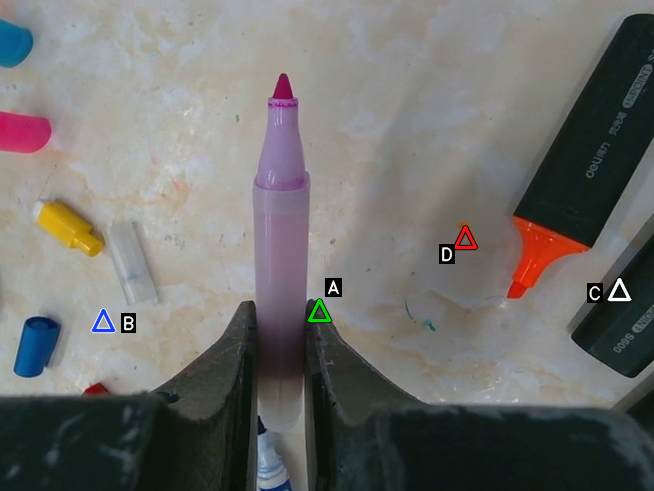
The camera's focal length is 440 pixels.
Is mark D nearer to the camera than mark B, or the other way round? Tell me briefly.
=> Should be mark D.
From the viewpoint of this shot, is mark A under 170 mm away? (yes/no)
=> Yes.
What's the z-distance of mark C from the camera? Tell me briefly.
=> 160 mm from the camera.
